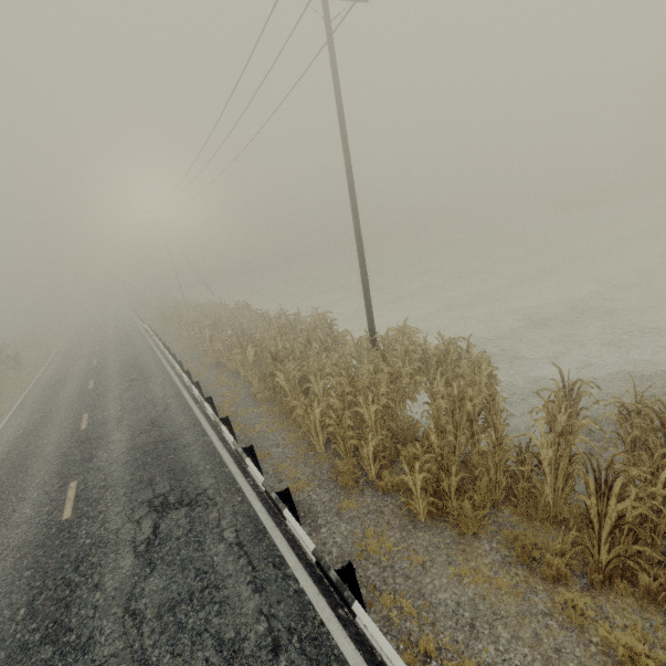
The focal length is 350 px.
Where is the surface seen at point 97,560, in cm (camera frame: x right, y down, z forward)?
(-450, 435, 684)

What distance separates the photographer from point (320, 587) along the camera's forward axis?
546cm

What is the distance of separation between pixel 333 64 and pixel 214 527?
43.7 ft

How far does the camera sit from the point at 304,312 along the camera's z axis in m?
27.3

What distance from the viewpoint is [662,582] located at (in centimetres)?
435

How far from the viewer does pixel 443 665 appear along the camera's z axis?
4.30 m

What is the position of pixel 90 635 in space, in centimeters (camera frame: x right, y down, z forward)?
(-368, 458, 543)

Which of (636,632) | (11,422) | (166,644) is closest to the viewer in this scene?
(636,632)

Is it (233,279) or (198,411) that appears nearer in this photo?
(198,411)

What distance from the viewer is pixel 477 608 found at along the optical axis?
4795mm

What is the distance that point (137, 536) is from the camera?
722 cm

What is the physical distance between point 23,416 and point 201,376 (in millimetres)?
8439

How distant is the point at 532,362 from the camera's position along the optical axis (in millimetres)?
11249

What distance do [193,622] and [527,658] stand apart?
14.7ft

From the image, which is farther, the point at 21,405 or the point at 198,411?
the point at 21,405

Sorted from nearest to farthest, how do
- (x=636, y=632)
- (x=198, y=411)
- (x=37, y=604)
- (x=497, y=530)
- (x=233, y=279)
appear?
(x=636, y=632) → (x=497, y=530) → (x=37, y=604) → (x=198, y=411) → (x=233, y=279)

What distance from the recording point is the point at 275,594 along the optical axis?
5.44 meters

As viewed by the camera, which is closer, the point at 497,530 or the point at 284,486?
the point at 497,530

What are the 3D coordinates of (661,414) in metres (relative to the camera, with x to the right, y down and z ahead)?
(5.43, 1.35, 5.87)
